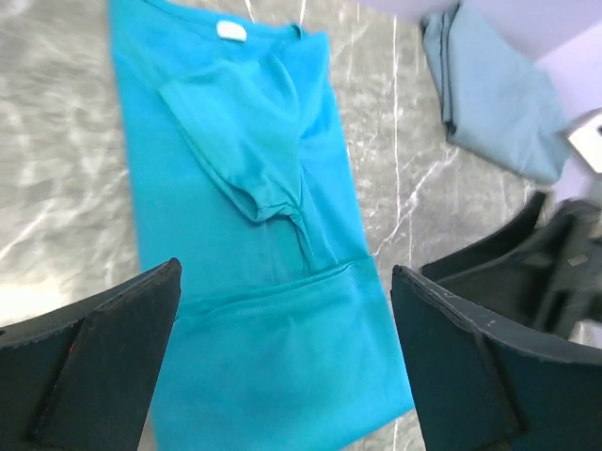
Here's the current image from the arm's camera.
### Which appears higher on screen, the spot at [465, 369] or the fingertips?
The fingertips

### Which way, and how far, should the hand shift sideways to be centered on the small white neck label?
Left: 6.8 centimeters

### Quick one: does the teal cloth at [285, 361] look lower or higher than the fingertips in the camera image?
Lower

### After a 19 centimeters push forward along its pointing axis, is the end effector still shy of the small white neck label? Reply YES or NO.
YES

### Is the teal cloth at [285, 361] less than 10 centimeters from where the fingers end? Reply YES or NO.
NO

